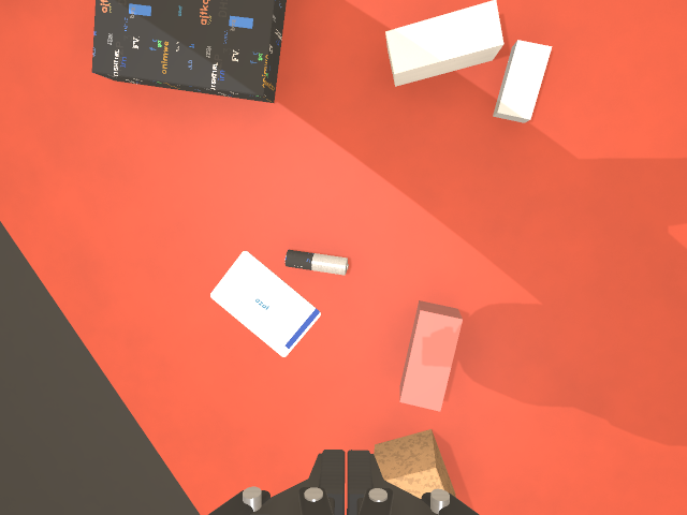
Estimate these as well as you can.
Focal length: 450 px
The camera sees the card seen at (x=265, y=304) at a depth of 38 centimeters.
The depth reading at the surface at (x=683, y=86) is 32 centimeters.
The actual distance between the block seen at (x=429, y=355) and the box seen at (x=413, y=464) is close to 8 centimeters.
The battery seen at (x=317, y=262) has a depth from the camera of 36 centimeters.
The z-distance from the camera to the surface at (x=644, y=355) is 35 centimeters.
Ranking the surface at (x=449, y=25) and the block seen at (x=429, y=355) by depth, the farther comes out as the block seen at (x=429, y=355).
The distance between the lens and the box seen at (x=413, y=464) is 34 centimeters.
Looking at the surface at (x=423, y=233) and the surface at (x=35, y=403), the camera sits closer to the surface at (x=423, y=233).
